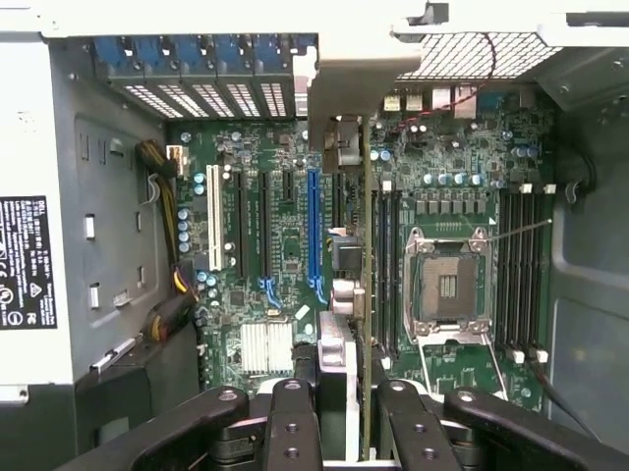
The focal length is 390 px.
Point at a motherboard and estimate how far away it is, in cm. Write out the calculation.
Position in the image: (262, 215)
Edge pixels: (180, 243), (549, 251)
Apparent span = sqrt((549 - 180)**2 + (251 - 243)**2) = 369 px
Physical span ~ 31.6 cm
Distance from the camera = focal length * physical span / apparent span = 390 * 31.6 / 369 = 33.4 cm
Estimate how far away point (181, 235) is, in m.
0.32
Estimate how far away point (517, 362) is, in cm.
32.5
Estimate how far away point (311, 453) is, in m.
0.07
